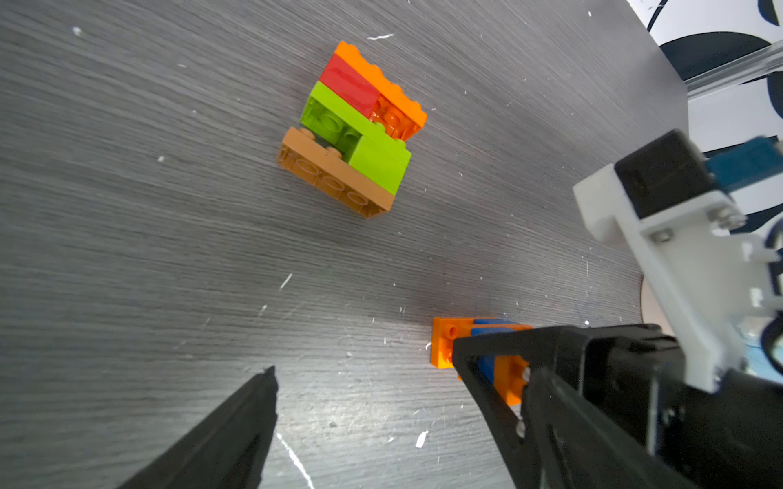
The distance from the gripper fingertips to the orange oblong brick seen at column 314, row 161 is what in cm? A rough figure will do.

Approximately 10 centimeters.

